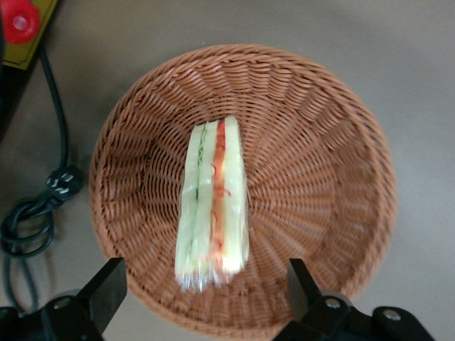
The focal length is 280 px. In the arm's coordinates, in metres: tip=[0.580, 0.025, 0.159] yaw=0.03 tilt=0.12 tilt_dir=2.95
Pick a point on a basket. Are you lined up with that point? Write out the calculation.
Basket: pixel (306, 177)
Spot straight below the gripper: (219, 237)
Gap right in the image ≈ 0.079 m
Gap up in the image ≈ 0.029 m
Image right, in the arm's axes = (cos(yaw), sin(yaw)) = (cos(0.03), sin(0.03)) = (1.000, 0.030)
Image up, in the arm's axes = (-sin(yaw), cos(yaw)) = (-0.030, 1.000)
Move = gap right × image right + gap up × image up = 0.079 × (1.000, 0.030) + 0.029 × (-0.030, 1.000) = (0.078, 0.031) m
Target = tip + move = (0.580, 0.025) + (0.078, 0.031) = (0.658, 0.056) m
Length of the move = √(0.078² + 0.031²) = 0.084 m
Lined up (within 0.02 m)? 0.084 ≥ 0.02, so no
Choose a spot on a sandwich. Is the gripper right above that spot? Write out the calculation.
Sandwich: pixel (213, 206)
Spot straight below the gripper: (219, 237)
Gap right in the image ≈ -0.006 m
Gap up in the image ≈ 0.019 m
Image right, in the arm's axes = (cos(yaw), sin(yaw)) = (cos(0.03), sin(0.03)) = (1.000, 0.030)
Image up, in the arm's axes = (-sin(yaw), cos(yaw)) = (-0.030, 1.000)
Move = gap right × image right + gap up × image up = -0.006 × (1.000, 0.030) + 0.019 × (-0.030, 1.000) = (-0.007, 0.019) m
Target = tip + move = (0.580, 0.025) + (-0.007, 0.019) = (0.573, 0.044) m
Length of the move = √((-0.007)² + 0.019²) = 0.02025 m
Lined up (within 0.02 m)? 0.02025 ≥ 0.02, so no
